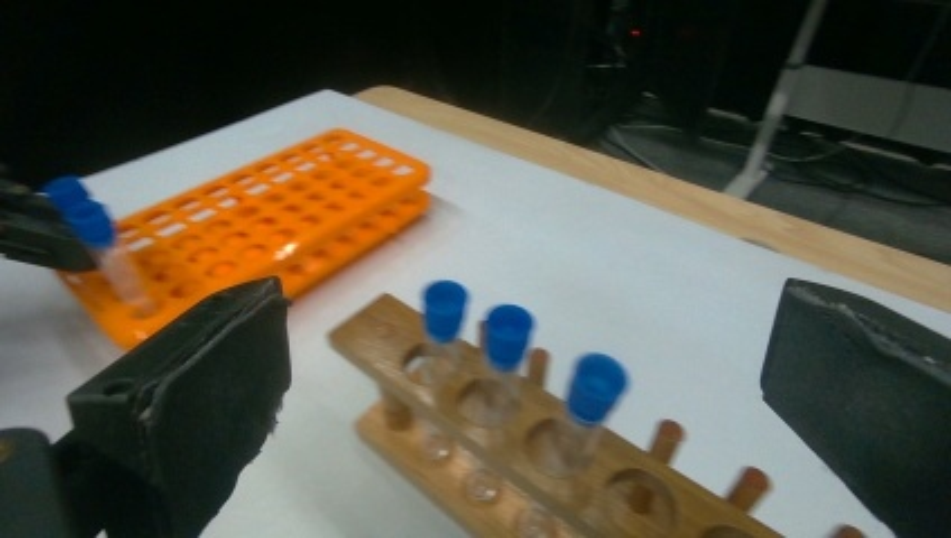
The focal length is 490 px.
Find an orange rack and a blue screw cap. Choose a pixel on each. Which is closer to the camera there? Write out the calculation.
Orange rack: at (281, 218), depth ≈ 34.3 cm
Blue screw cap: at (445, 297), depth ≈ 17.1 cm
Compare the depths: 17.1 < 34.3
Closer to the camera: blue screw cap
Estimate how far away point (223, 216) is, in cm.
34.4
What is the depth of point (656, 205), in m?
0.472
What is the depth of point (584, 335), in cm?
31.9
